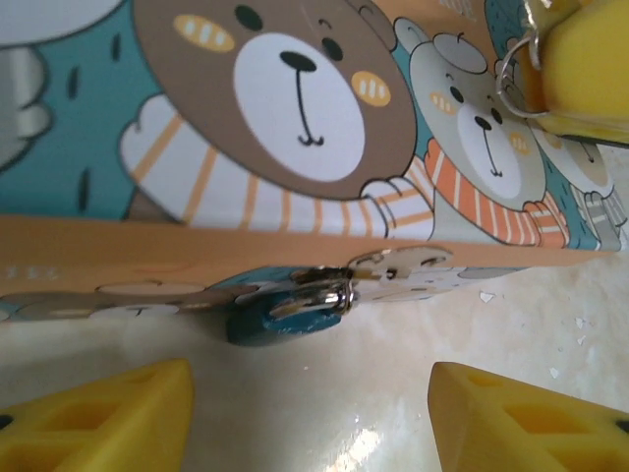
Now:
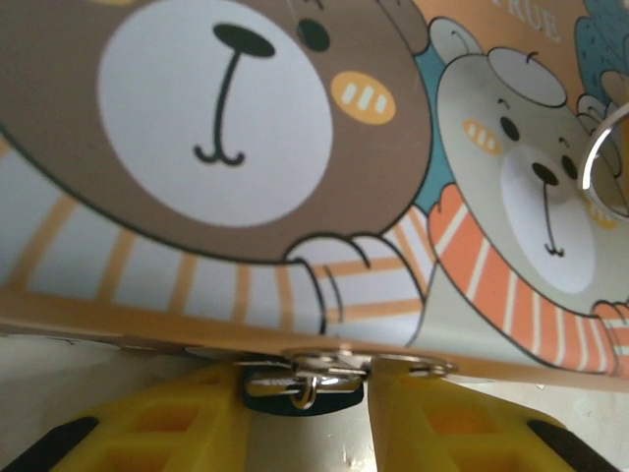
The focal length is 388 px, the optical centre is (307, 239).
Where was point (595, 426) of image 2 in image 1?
[528, 334]
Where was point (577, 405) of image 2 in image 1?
[514, 318]
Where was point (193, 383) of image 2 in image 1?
on the gripper
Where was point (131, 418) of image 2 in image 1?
on the gripper
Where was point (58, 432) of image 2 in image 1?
on the gripper
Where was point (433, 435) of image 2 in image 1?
on the gripper
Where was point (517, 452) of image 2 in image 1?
on the gripper
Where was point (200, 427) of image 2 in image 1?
on the gripper
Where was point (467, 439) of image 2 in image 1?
on the gripper
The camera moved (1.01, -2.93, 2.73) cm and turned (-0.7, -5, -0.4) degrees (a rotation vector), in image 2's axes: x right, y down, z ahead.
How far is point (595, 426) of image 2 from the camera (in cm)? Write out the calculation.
Same point in image 1: (528, 334)
Lens distortion: small
Corrected for the turn = (528, 334) rotated by (0.7, 5, 0.4) degrees = (574, 336)
Shift in y = 336 - 426 = -90 px
Pixels from centre = 336 - 239 = 97 px
Depth = (focal length · move down - pixels from centre · move ahead) / shift = (388 · (-2.93) - 97 · 2.73) / (-90) = (-1136.84 - 264.81) / (-90) = -1401.65 / (-90) = 15.6 cm
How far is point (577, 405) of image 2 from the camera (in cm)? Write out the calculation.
Same point in image 1: (514, 318)
Lens distortion: small
Corrected for the turn = (514, 318) rotated by (0.7, 5, 0.4) degrees = (559, 319)
Shift in y = 319 - 405 = -86 px
Pixels from centre = 319 - 239 = 80 px
Depth = (focal length · move down - pixels from centre · move ahead) / shift = (388 · (-2.93) - 80 · 2.73) / (-86) = (-1136.84 - 218.4) / (-86) = -1355.24 / (-86) = 15.8 cm
